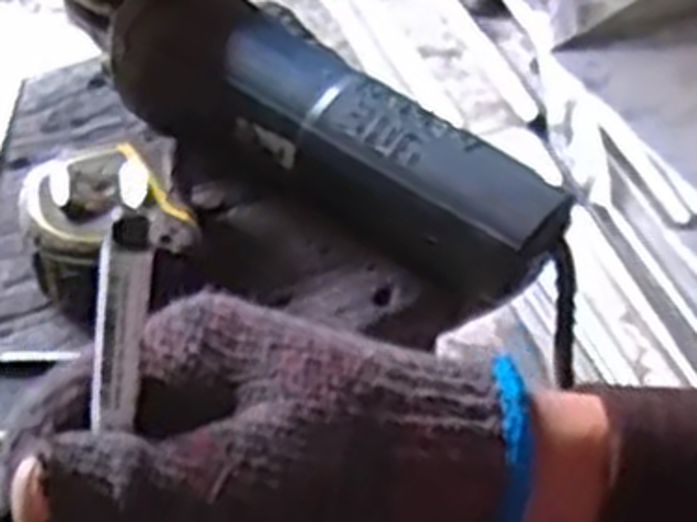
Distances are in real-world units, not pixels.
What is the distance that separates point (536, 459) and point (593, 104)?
0.94 m

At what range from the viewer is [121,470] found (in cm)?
30.1

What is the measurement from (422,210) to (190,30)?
14.6 centimetres

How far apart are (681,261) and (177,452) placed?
2.765 feet

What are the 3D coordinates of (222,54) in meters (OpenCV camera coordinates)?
(-0.058, -0.095, 0.607)

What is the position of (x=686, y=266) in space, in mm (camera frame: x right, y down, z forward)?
(273, 4, 1086)

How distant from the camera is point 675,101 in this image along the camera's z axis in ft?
3.99

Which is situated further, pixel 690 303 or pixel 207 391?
pixel 690 303

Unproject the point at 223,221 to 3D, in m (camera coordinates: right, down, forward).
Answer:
(-0.058, -0.018, 0.615)

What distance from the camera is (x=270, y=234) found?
0.61 m

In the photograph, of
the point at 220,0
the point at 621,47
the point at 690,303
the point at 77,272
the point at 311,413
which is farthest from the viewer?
the point at 621,47

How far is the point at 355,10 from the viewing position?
4.485ft

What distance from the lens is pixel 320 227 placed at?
0.60m

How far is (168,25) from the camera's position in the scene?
60.9 cm

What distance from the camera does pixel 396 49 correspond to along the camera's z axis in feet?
4.30

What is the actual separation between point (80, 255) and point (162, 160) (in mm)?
63

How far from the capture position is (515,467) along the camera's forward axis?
0.32 m

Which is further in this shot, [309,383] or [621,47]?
[621,47]

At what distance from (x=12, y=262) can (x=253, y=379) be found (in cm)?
30.0

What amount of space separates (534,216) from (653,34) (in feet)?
2.75

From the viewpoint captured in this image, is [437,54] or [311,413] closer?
[311,413]

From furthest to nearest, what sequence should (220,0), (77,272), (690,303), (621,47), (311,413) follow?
(621,47) > (690,303) > (220,0) > (77,272) > (311,413)

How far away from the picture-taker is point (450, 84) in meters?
1.30
